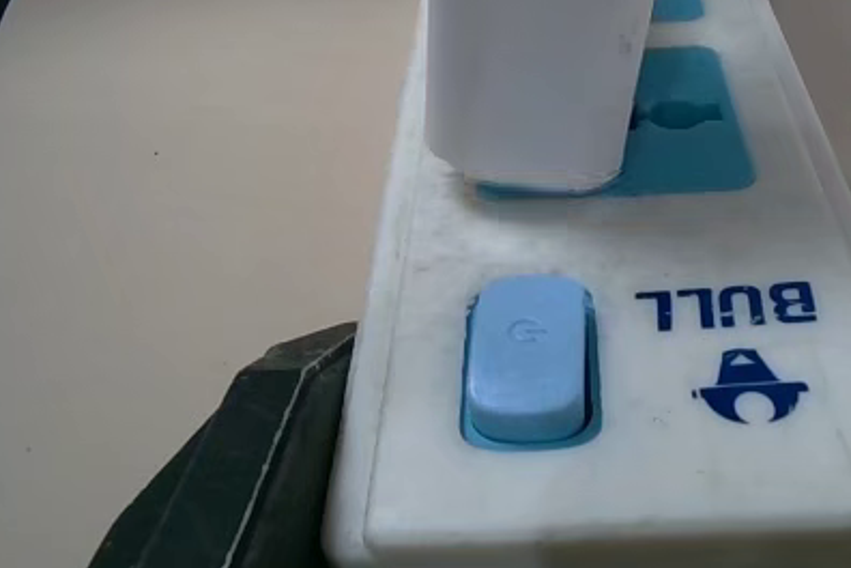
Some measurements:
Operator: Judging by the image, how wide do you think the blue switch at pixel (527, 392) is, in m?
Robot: 0.011 metres.
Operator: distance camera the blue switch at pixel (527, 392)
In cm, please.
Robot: 7.3 centimetres.
